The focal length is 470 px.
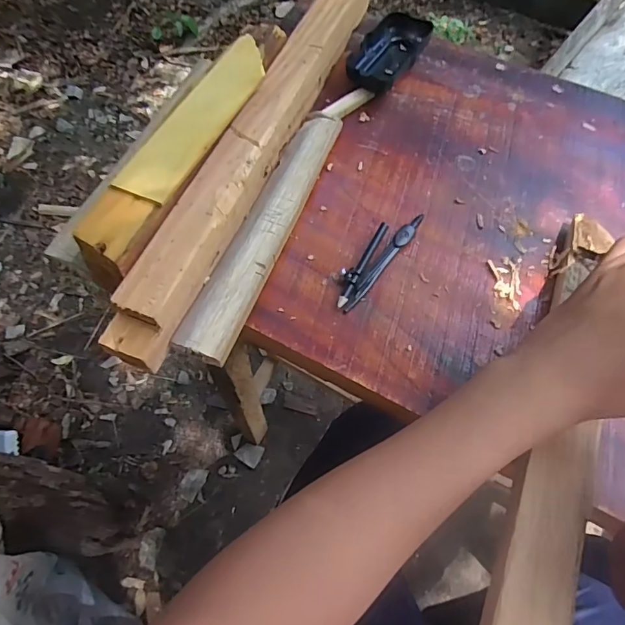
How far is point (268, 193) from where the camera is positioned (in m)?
0.391

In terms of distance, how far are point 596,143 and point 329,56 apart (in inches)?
10.66

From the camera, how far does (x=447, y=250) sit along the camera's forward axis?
0.379m

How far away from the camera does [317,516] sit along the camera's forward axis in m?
0.252

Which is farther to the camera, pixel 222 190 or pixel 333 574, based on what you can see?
pixel 222 190

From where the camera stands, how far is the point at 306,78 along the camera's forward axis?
0.419m

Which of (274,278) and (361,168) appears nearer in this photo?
(274,278)

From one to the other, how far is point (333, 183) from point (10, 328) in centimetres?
130.5

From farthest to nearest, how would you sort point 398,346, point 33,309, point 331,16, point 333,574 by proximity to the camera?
point 33,309 > point 331,16 > point 398,346 > point 333,574

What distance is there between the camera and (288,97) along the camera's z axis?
0.402m

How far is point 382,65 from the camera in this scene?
0.486 m

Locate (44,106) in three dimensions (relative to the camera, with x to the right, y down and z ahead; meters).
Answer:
(-1.137, -0.874, 1.977)

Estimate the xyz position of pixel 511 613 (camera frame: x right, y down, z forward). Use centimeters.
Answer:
(10.2, 15.4, 24.0)

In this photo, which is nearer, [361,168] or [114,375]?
[361,168]

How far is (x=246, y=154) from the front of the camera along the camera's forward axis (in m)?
0.363

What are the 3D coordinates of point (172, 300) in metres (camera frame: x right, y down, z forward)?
(-0.093, -0.008, 0.310)

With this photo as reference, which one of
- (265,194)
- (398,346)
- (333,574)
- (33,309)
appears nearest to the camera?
(333,574)

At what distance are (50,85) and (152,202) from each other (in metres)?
2.241

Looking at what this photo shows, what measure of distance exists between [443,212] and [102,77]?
225.1 cm

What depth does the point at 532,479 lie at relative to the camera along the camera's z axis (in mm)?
271

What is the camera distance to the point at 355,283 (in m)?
0.358

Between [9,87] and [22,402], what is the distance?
62.47 inches

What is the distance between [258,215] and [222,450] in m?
0.929
